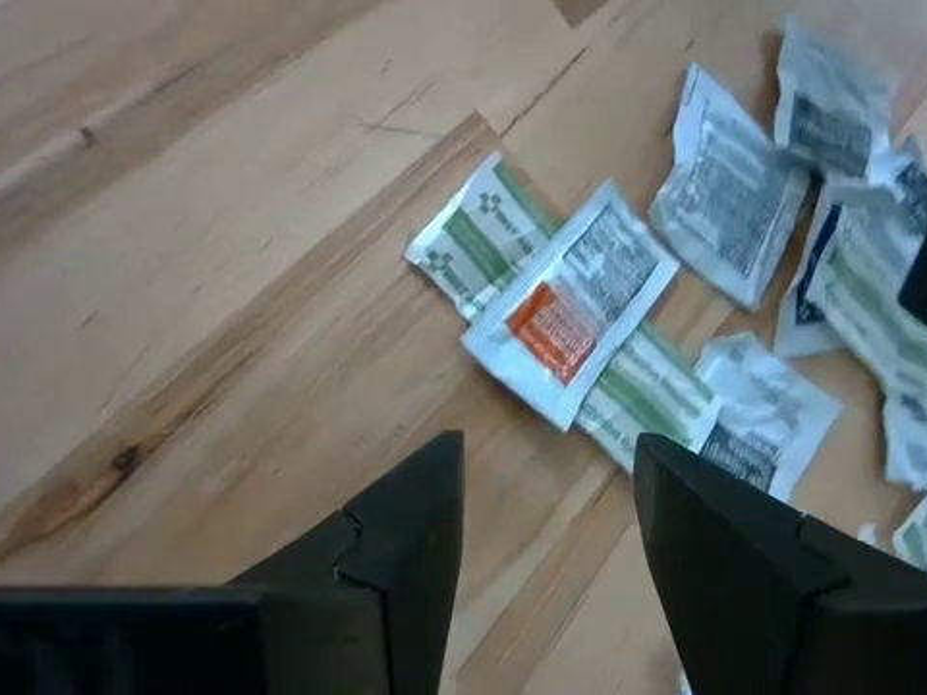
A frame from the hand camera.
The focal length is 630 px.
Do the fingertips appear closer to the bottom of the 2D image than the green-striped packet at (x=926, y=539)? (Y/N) N
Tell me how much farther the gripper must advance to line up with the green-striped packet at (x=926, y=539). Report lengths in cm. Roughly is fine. about 7 cm
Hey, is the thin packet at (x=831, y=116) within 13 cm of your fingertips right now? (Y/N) N
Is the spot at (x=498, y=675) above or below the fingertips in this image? below
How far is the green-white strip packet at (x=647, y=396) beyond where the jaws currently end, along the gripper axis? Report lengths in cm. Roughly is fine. about 5 cm
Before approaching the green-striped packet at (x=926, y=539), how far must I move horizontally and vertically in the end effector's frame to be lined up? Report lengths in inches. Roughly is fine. 5 in right / 3 in down
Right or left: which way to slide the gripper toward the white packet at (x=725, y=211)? right
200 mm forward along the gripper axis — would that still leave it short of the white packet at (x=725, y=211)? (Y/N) N
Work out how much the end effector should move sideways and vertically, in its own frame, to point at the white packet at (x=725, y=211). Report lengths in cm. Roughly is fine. 6 cm right / 3 cm up
